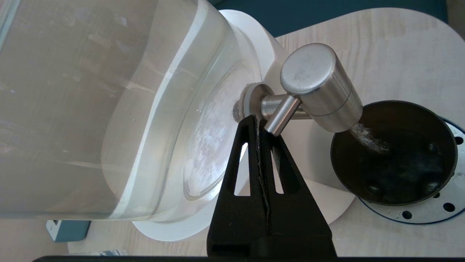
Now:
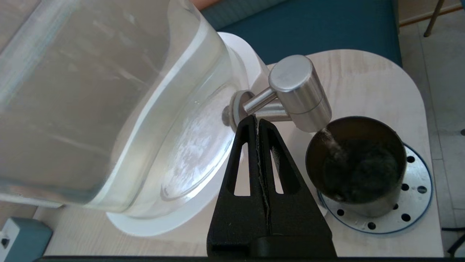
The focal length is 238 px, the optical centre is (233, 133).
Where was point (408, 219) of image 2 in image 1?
[452, 209]
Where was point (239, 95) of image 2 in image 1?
[251, 88]
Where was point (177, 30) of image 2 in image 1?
[168, 21]
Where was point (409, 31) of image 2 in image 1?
out of view
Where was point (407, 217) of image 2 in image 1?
[450, 206]
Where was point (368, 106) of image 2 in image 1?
[405, 76]
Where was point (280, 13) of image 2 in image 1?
out of view
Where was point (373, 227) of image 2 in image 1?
[409, 216]
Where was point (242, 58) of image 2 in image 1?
[252, 40]
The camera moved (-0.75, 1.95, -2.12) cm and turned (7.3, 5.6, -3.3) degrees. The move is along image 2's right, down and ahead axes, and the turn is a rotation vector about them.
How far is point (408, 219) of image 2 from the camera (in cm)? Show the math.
In image 1: (452, 209)
Lens distortion: small
Without the rotation = (452, 209) rotated by (-7.3, -5.6, 3.3) degrees = (417, 248)
Shift in y = 248 - 219 = 29 px
Pixels from centre = 248 - 133 = 115 px
Depth = (focal length · move down - pixels from centre · move ahead) / shift = (238 · 1.95 - 115 · (-2.12)) / 29 = (464.1 - (-243.8)) / 29 = 707.9 / 29 = 24.4 cm
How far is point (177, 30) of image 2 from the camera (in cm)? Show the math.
In image 1: (168, 21)
Lens distortion: small
Without the rotation = (168, 21) rotated by (-7.3, -5.6, 3.3) degrees = (152, 49)
Shift in x = 152 - 177 = -25 px
Pixels from centre = 152 - 233 = -81 px
Depth = (focal length · move right - pixels from centre · move ahead) / shift = (238 · (-0.75) - (-81) · (-2.12)) / (-25) = (-178.5 - 171.72) / (-25) = -350.22 / (-25) = 14.0 cm
